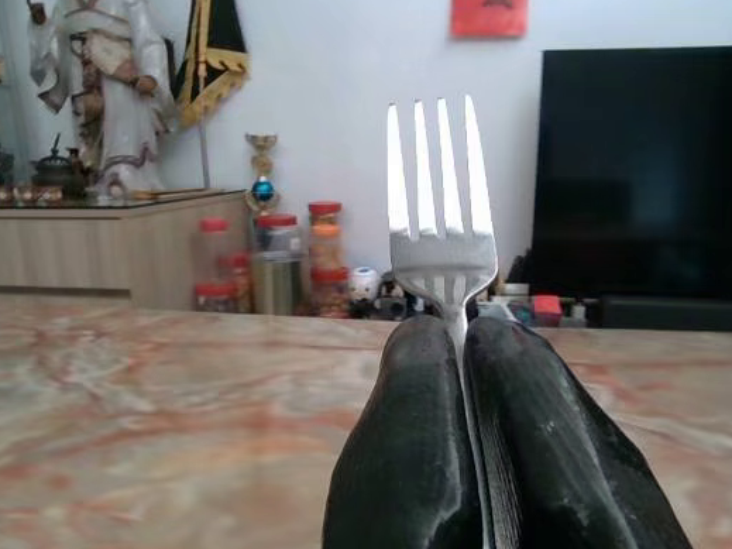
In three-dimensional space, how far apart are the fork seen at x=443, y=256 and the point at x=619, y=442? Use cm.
They're about 6.4 centimetres apart.
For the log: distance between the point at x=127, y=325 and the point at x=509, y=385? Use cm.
That's roughly 97.0 centimetres.
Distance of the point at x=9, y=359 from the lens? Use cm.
Approximately 79.9 centimetres.
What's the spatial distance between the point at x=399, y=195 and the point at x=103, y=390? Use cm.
approx 63.9 centimetres
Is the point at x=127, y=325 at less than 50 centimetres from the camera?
no
